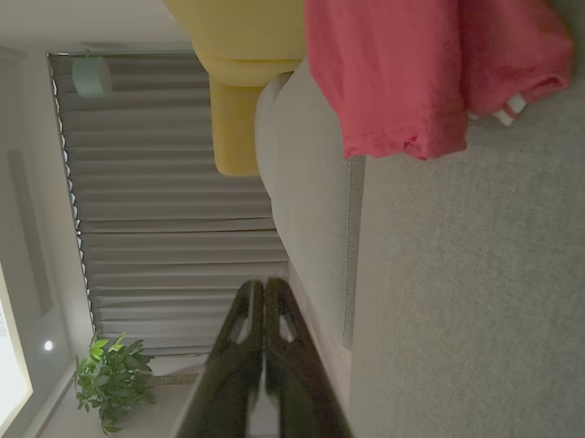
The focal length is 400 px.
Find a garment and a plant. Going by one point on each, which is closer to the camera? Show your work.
Garment: at (439, 41), depth ≈ 14.6 cm
Plant: at (114, 372), depth ≈ 333.9 cm
Compare the depths: 14.6 < 333.9
Closer: garment
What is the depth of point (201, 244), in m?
3.843
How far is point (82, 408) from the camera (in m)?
3.462
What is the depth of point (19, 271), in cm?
331.1
